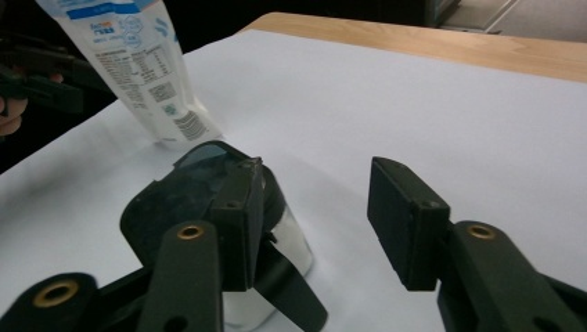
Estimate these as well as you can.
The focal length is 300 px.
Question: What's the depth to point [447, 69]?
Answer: roughly 0.300 m

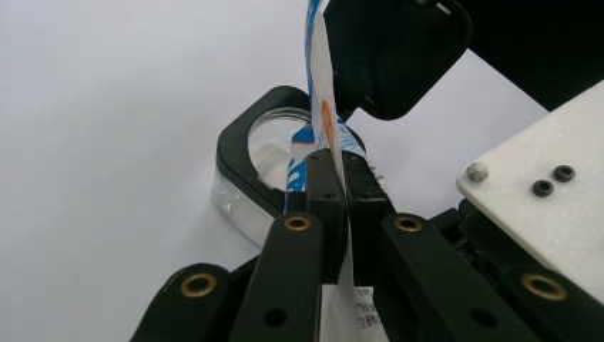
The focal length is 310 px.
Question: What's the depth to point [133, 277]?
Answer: roughly 0.196 m

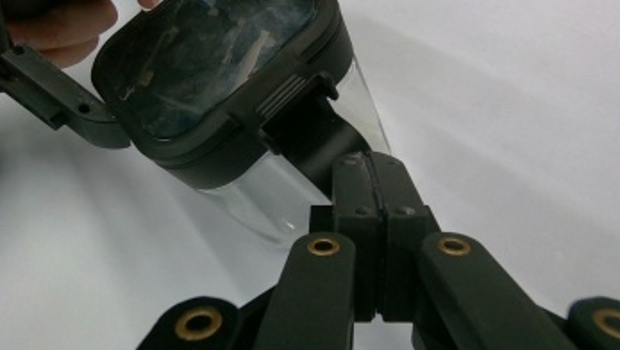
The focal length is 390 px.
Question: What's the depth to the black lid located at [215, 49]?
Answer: roughly 0.121 m

